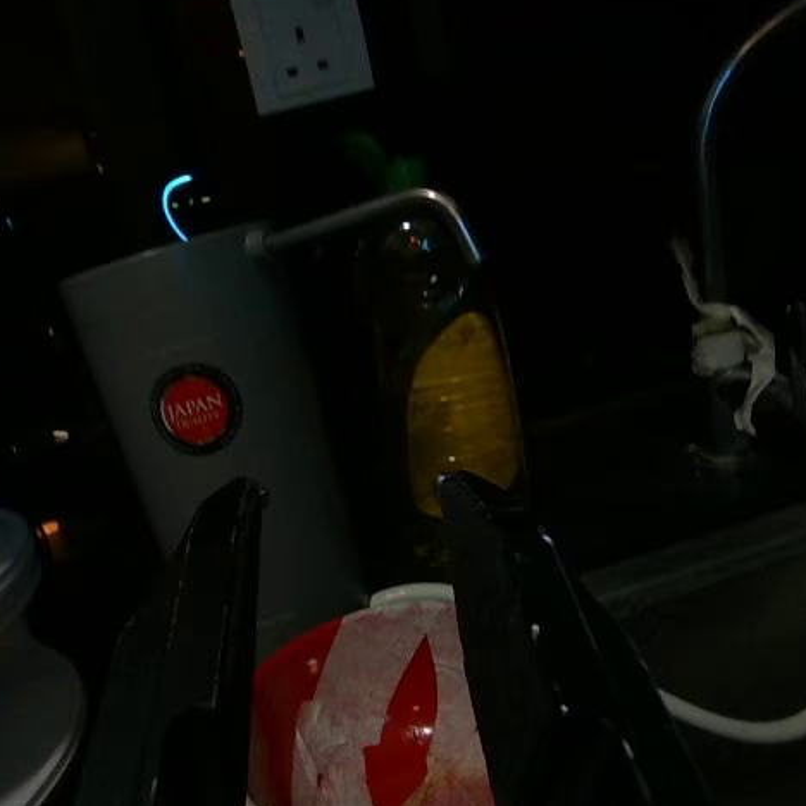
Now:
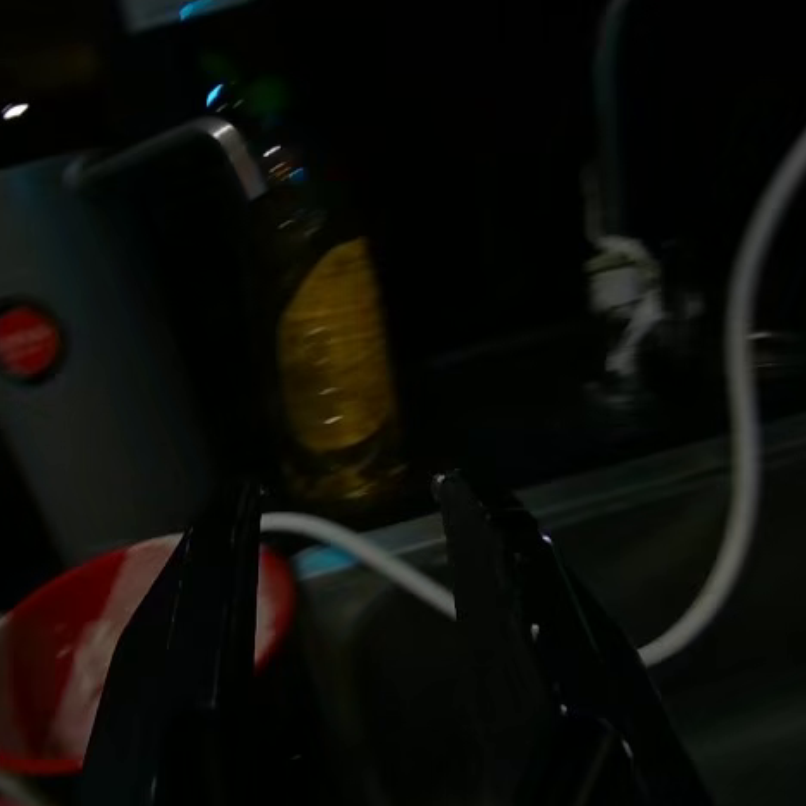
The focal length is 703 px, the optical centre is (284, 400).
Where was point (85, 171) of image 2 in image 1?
[265, 241]
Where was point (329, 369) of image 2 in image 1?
[455, 436]
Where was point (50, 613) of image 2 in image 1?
[269, 693]
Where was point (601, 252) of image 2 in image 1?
[707, 317]
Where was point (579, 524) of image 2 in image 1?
[714, 583]
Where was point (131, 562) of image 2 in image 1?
[342, 634]
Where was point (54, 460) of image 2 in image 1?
hidden
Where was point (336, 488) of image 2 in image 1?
hidden
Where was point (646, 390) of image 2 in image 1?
[748, 449]
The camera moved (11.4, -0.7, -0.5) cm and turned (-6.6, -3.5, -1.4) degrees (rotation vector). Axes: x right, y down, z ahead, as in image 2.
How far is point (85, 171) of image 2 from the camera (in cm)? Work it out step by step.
Same point in image 1: (265, 241)
Lens distortion: small
Corrected for the turn = (265, 241) rotated by (6.6, 3.5, 1.4) degrees = (313, 153)
Parallax in x = 313 − 85 = 228 px
Pixels from centre = 313 − 284 = 29 px
Depth = (focal length × move right − pixels from centre × move ahead) / parallax = (703 × 11.4 − 29 × (-0.5)) / 228 = (8014.2 − (-14.5)) / 228 = 8028.7 / 228 = 35.2 cm
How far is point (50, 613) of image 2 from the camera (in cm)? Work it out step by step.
Same point in image 1: (269, 693)
Lens distortion: small
Corrected for the turn = (269, 693) rotated by (6.6, 3.5, 1.4) degrees = (306, 602)
Parallax in x = 306 − 50 = 256 px
Pixels from centre = 306 − 284 = 22 px
Depth = (focal length × move right − pixels from centre × move ahead) / parallax = (703 × 11.4 − 22 × (-0.5)) / 256 = (8014.2 − (-11)) / 256 = 8025.2 / 256 = 31.3 cm
